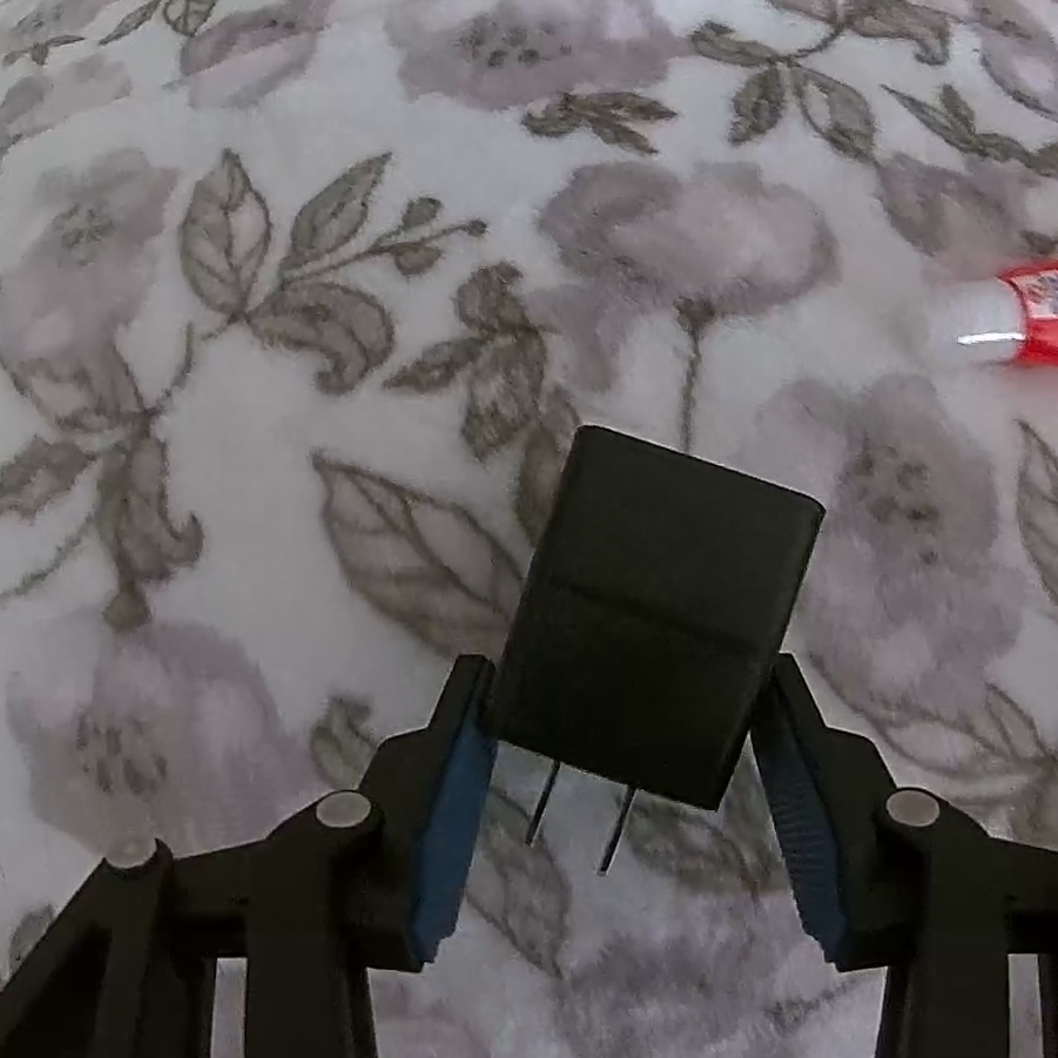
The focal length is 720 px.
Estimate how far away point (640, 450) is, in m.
0.109
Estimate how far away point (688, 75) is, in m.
0.169
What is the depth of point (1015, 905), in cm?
6.2
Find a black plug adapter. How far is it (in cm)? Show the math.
Position in the image: (664, 581)
Edges: (599, 773), (703, 462)
Size in pixels = sqrt((703 - 599)**2 + (773 - 462)**2) = 328 px
Physical size ~ 5.0 cm
Depth = focal length * physical size / size in pixels = 720 * 5.0 / 328 = 11.0 cm
